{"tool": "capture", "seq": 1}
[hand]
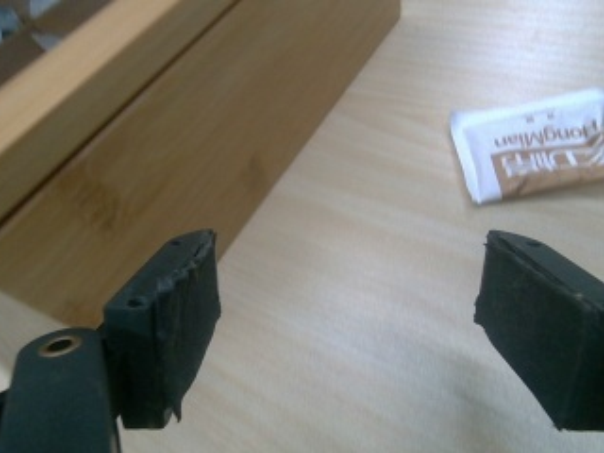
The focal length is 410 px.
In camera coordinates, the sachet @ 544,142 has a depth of 15.9 cm.
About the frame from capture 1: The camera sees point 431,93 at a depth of 19.7 cm.
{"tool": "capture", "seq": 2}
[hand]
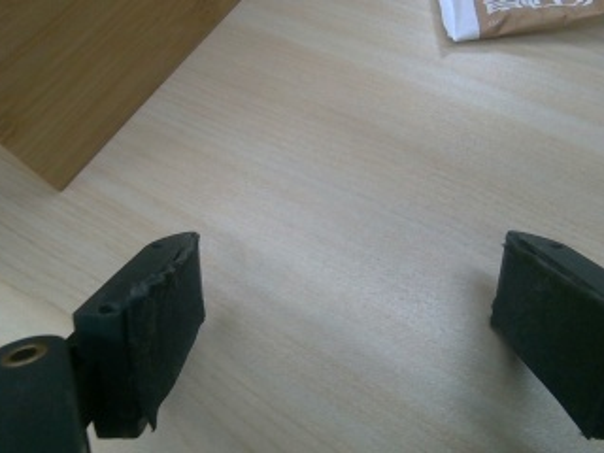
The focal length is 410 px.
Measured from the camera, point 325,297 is 11.0 cm away.
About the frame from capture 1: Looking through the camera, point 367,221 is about 16.5 cm away.
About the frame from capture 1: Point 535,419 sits 11.6 cm from the camera.
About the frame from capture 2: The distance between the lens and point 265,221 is 12.1 cm.
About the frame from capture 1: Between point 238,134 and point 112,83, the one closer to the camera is point 112,83.
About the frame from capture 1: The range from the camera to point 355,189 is 17.4 cm.
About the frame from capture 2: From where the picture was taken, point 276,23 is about 15.5 cm away.
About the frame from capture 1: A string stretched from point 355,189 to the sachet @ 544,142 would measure 7.6 cm.
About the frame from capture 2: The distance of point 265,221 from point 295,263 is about 1.6 cm.
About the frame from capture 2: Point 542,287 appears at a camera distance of 7.4 cm.
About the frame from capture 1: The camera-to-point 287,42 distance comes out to 16.0 cm.
